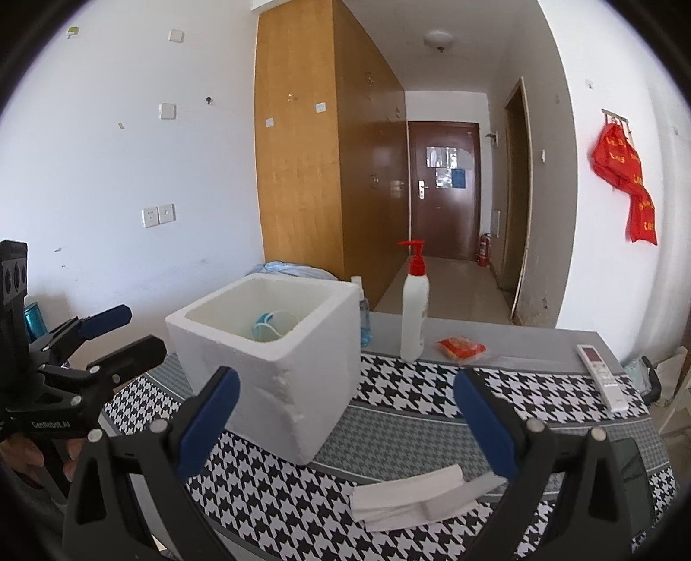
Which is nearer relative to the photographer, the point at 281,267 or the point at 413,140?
the point at 281,267

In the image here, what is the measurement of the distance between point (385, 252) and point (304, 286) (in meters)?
2.195

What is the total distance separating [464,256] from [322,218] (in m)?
2.799

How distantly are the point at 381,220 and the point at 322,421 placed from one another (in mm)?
2146

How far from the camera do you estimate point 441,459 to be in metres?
0.246

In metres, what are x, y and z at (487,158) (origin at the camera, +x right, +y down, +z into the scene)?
(1.954, -1.864, 2.920)

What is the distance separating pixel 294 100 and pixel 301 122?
0.554ft

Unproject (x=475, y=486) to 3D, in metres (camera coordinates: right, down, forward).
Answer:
(0.134, 0.199, 0.194)

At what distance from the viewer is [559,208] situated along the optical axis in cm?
105.3

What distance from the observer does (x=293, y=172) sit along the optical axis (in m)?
1.439

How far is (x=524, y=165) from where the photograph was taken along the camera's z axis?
1.911 meters

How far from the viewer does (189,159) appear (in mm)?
1039

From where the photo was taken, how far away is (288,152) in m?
1.399

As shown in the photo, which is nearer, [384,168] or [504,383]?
[504,383]

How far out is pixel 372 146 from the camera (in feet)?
5.981

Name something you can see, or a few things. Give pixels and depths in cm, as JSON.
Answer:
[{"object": "folded white tissue", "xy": [410, 496], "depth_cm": 19.7}, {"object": "white foam box", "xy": [276, 349], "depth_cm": 20.1}, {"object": "checked desk", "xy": [414, 388], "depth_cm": 36.7}, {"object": "blue mask", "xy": [265, 323], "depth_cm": 34.0}]

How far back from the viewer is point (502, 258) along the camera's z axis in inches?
97.57

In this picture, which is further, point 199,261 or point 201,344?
point 199,261
